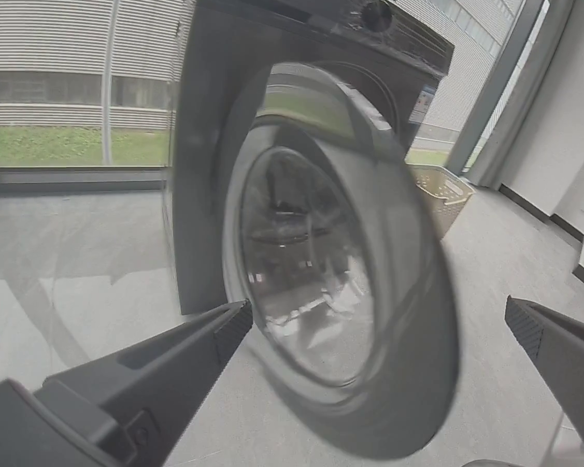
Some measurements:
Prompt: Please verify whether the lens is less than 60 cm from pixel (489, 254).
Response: no

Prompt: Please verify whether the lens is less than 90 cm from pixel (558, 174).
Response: no

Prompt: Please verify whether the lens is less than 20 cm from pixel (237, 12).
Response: no

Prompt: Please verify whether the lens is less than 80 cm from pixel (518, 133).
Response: no

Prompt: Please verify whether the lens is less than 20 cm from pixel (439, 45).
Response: no

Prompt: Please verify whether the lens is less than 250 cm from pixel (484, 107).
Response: yes

